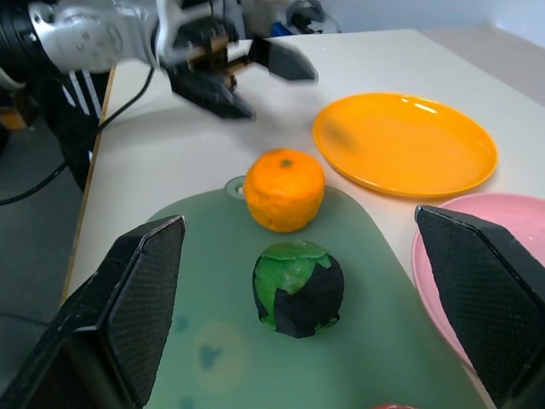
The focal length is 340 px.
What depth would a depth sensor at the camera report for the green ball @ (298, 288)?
Around 19.9 centimetres

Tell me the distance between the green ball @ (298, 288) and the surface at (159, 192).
Around 20.2 centimetres

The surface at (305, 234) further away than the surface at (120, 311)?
Yes

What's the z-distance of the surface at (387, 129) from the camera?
Around 42.1 centimetres

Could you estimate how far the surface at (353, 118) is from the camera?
Around 44.2 centimetres

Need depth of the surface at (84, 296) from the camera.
Around 6.1 centimetres

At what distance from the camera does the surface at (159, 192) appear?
Around 34.2 centimetres

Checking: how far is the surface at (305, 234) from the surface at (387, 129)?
Around 20.8 centimetres

